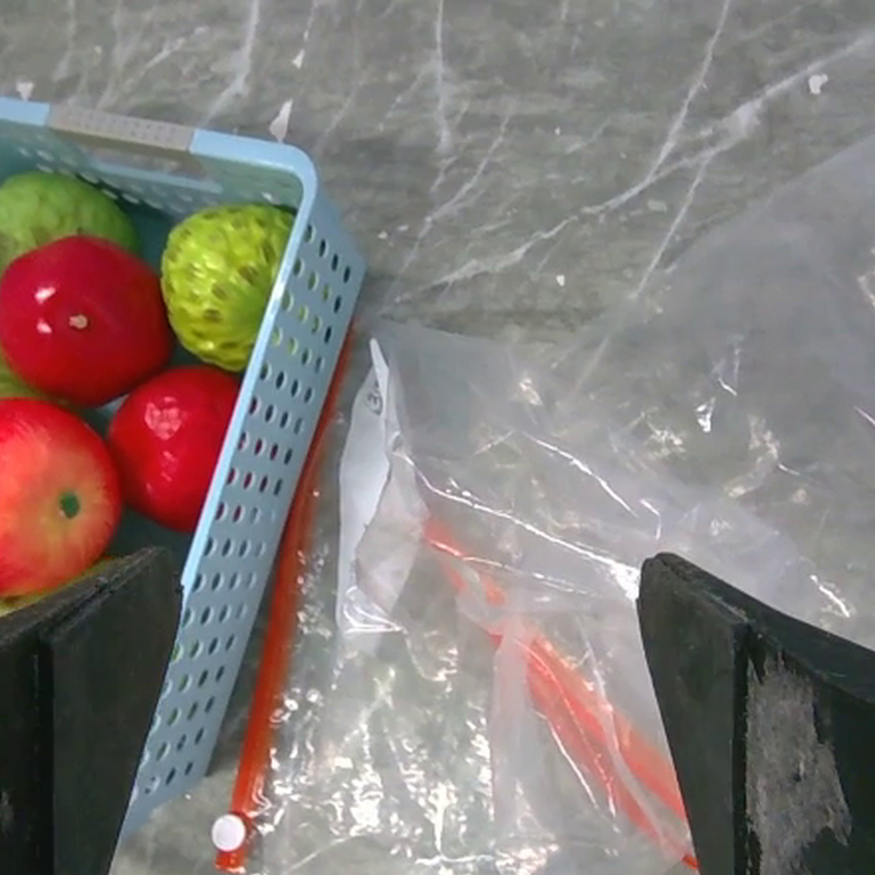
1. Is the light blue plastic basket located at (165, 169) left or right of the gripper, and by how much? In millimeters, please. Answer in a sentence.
The side-to-side move that centers the gripper on the light blue plastic basket located at (165, 169) is 121 millimeters left.
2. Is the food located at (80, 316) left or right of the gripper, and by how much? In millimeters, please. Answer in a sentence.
The side-to-side move that centers the gripper on the food located at (80, 316) is 146 millimeters left.
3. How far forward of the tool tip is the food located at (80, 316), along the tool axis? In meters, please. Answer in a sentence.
Only counting the approach direction, the food located at (80, 316) is forward of the fingertip plane by 0.173 meters.
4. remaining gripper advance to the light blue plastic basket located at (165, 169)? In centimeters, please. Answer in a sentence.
To be level with the light blue plastic basket located at (165, 169), the gripper must still advance 24.6 centimeters.
